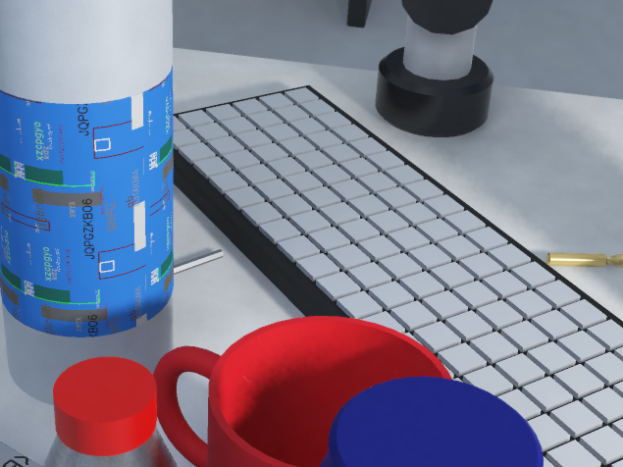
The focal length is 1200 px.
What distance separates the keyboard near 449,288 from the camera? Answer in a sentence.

Judging by eye, the keyboard near 449,288 is 23.8 inches from the camera.

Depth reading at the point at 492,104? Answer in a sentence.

The range from the camera to the point at 492,104 is 32.3 inches.

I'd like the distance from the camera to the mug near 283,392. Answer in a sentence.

The mug near 283,392 sits 18.8 inches from the camera.

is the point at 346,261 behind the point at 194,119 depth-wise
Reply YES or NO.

NO.

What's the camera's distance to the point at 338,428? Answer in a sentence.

From the lens, the point at 338,428 is about 13.5 inches away.

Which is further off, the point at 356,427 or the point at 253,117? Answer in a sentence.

Of the point at 356,427 and the point at 253,117, the one sitting further away is the point at 253,117.

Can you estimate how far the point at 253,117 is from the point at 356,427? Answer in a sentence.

In the real scene, the point at 356,427 and the point at 253,117 are separated by 16.7 inches, point to point.

